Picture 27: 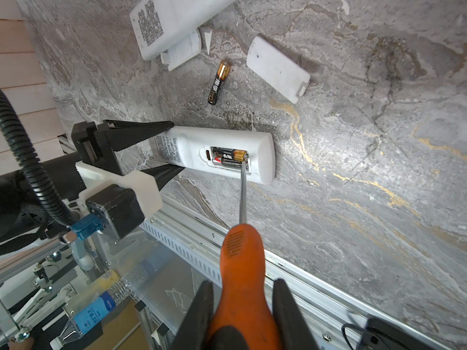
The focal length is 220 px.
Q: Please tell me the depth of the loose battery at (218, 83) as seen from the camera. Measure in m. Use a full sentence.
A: From the viewpoint of this photo, the loose battery at (218, 83) is 0.217 m away.
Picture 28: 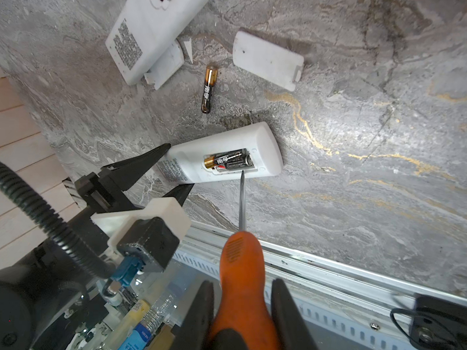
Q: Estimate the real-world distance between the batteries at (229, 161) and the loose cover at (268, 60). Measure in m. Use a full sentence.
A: In the real scene, the batteries at (229, 161) and the loose cover at (268, 60) are separated by 0.091 m, point to point.
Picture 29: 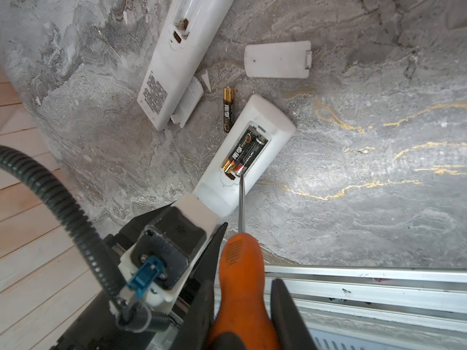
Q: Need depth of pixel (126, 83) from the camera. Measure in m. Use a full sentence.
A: Pixel (126, 83) lies at roughly 0.306 m from the camera.
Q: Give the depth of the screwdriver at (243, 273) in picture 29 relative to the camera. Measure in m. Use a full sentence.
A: The range from the camera to the screwdriver at (243, 273) in picture 29 is 0.085 m.
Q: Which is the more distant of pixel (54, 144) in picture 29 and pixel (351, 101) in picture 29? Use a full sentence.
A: Of the two, pixel (54, 144) in picture 29 and pixel (351, 101) in picture 29, the farther is pixel (54, 144) in picture 29.
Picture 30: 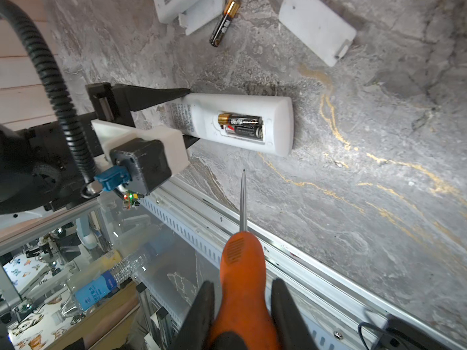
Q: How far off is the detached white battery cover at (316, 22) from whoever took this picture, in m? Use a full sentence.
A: The distance between the lens and the detached white battery cover at (316, 22) is 0.149 m.
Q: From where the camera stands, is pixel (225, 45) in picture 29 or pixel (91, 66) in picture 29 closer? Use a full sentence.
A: Out of pixel (225, 45) in picture 29 and pixel (91, 66) in picture 29, closest to the camera is pixel (225, 45) in picture 29.
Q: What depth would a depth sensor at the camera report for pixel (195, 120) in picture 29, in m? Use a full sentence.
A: The z-distance from the camera to pixel (195, 120) in picture 29 is 0.263 m.
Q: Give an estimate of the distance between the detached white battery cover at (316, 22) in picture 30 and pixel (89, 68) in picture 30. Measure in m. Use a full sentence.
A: The distance separating the detached white battery cover at (316, 22) in picture 30 and pixel (89, 68) in picture 30 is roughly 0.460 m.
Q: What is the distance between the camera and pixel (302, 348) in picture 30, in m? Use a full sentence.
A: The camera is separated from pixel (302, 348) in picture 30 by 0.058 m.
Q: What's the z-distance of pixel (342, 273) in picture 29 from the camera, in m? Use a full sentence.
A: The distance between the lens and pixel (342, 273) in picture 29 is 0.236 m.
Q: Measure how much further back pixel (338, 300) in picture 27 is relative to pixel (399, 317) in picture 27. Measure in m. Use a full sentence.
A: The extra depth of pixel (338, 300) in picture 27 over pixel (399, 317) in picture 27 is 0.035 m.
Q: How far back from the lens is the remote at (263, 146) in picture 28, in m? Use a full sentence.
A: The remote at (263, 146) in picture 28 appears at a camera distance of 0.194 m.
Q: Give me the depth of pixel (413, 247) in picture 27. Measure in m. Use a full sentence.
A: By my estimate, pixel (413, 247) in picture 27 is 0.175 m from the camera.
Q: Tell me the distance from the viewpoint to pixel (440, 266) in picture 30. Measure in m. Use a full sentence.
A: Pixel (440, 266) in picture 30 is at a depth of 0.164 m.
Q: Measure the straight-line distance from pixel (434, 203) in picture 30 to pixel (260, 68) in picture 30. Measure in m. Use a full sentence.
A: Between pixel (434, 203) in picture 30 and pixel (260, 68) in picture 30, the distance is 0.166 m.
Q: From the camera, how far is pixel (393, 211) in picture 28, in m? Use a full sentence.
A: Relative to the camera, pixel (393, 211) in picture 28 sits at a depth of 0.180 m.
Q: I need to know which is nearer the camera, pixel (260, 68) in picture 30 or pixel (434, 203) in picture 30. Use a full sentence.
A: Weighing pixel (260, 68) in picture 30 against pixel (434, 203) in picture 30 for camera distance, the nearer is pixel (434, 203) in picture 30.
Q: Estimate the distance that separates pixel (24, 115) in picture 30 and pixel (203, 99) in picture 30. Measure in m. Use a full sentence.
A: A string stretched from pixel (24, 115) in picture 30 to pixel (203, 99) in picture 30 would measure 0.628 m.
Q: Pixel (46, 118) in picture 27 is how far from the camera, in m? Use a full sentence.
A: The photo places pixel (46, 118) in picture 27 at a depth of 0.639 m.
